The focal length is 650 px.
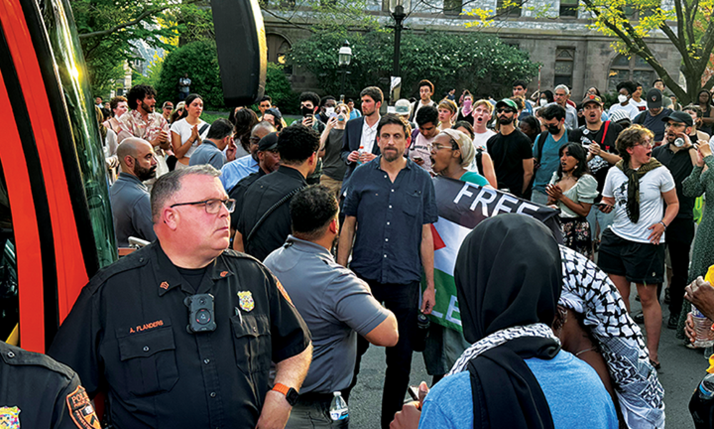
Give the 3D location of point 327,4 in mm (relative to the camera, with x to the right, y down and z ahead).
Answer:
(-1256, -9036, 28156)

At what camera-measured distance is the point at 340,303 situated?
330 cm

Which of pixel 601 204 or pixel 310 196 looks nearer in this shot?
pixel 310 196

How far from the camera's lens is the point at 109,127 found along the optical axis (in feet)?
32.9

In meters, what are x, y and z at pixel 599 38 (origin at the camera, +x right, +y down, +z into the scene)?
(12.66, -9.17, 34.06)

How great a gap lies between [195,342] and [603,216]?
23.1 feet

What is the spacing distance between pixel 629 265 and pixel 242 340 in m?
4.44

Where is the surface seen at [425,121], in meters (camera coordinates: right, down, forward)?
(0.73, -0.99, 6.99)

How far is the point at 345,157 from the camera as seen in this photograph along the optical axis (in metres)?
7.92

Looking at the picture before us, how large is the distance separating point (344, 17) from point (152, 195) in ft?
90.8

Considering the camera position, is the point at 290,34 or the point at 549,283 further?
the point at 290,34

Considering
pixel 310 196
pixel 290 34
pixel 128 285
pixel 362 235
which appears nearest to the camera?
pixel 128 285

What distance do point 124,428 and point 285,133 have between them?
2689mm

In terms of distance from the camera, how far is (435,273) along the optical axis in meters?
5.11

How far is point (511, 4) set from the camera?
76.3 ft

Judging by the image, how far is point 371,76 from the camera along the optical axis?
103 ft

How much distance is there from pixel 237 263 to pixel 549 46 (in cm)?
3479

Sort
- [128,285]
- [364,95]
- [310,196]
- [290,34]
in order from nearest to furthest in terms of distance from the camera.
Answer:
[128,285] < [310,196] < [364,95] < [290,34]

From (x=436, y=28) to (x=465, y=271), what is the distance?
109 feet

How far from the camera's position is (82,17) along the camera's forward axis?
1844 cm

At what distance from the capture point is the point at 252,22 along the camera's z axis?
239 cm

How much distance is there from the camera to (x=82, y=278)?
2410 millimetres

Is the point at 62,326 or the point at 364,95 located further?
the point at 364,95
